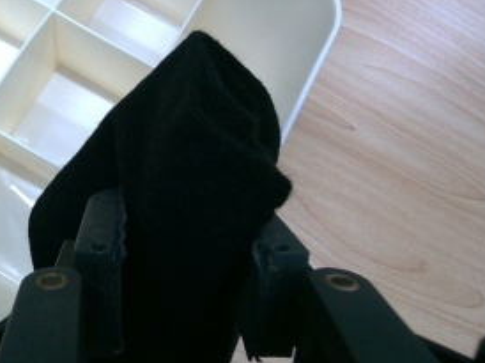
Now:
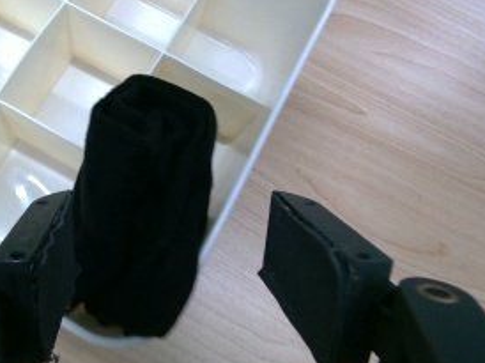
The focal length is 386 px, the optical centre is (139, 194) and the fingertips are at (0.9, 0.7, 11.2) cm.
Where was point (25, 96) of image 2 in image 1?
[10, 108]
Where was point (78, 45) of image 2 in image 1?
[65, 52]
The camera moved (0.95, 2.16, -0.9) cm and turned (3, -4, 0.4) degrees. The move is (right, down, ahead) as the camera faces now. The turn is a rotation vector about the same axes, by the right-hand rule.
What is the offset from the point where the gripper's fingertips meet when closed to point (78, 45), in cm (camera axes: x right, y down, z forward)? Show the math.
Match in image 1: (65, 52)
Lens distortion: small
Corrected for the turn = (65, 52) rotated by (-3, 4, -0.4) degrees = (93, 76)
Disparity in y = 76 − 45 = 31 px
Pixels from centre = 76 − 194 = -118 px
Depth = (focal length × move down − pixels from centre × move ahead) ÷ disparity = (386 × 2.16 − (-118) × (-0.9)) ÷ 31 = (833.76 − 106.2) ÷ 31 = 727.56 ÷ 31 = 23.5 cm
Right of the camera = (x − centre x) × depth ÷ focal length = (78 − 139) × 23.5 ÷ 386 = -3.7 cm
Down from the camera = (y − centre y) × depth ÷ focal length = (45 − 194) × 23.5 ÷ 386 = -9.1 cm
From the fingertips = (right, down, depth) − fingertips = (-3.7, -9.1, 23.5) − (0.9, 0.7, 11.2) = (-4.6, -9.8, 12.3) cm
Would closing now pinch that exact spot? no
